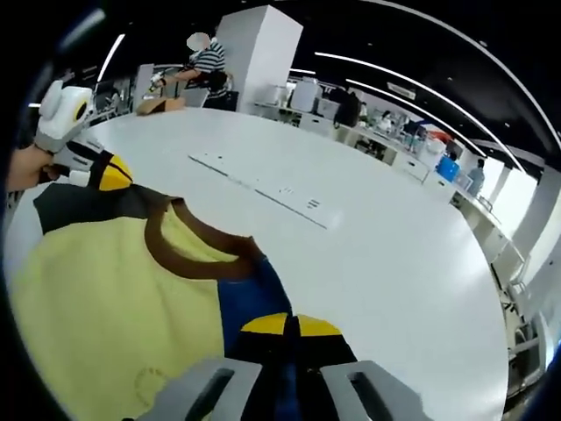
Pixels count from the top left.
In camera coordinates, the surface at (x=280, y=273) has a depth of 16.0 centimeters.
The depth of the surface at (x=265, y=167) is 32.5 centimeters.
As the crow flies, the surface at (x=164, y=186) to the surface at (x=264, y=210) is 15.3 centimeters.
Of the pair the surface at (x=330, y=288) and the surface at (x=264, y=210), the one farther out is the surface at (x=264, y=210).
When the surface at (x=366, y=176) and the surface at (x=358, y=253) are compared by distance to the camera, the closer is the surface at (x=358, y=253).
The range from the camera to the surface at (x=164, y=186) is 21.9 centimeters.
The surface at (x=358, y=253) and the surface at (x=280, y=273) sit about 9.8 centimeters from each other.
